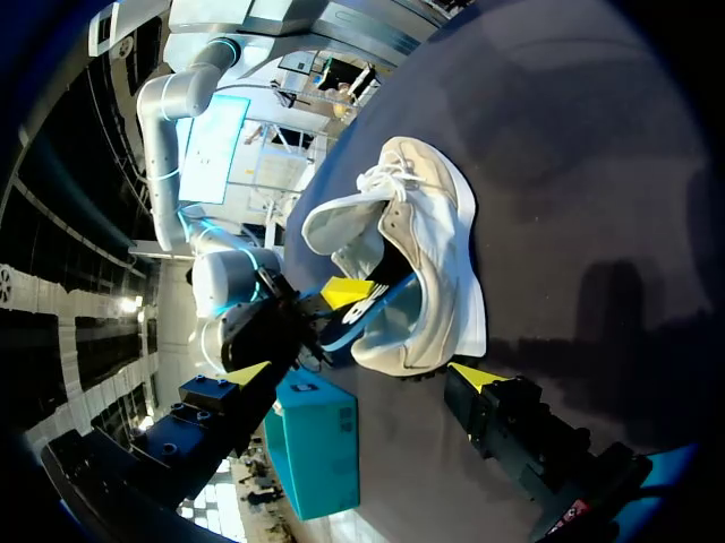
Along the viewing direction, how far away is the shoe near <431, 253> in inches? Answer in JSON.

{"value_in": 7.4}

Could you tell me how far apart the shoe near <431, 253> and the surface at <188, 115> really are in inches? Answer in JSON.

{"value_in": 22.2}

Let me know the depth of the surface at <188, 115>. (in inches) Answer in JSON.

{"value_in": 12.9}

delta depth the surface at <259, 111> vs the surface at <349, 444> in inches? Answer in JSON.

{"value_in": 89.2}

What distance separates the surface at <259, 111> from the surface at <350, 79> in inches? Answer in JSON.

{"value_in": 63.7}

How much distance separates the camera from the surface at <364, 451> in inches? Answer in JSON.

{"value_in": 14.3}

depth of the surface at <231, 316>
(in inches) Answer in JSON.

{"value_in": 11.1}

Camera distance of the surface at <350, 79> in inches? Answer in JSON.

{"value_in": 72.8}

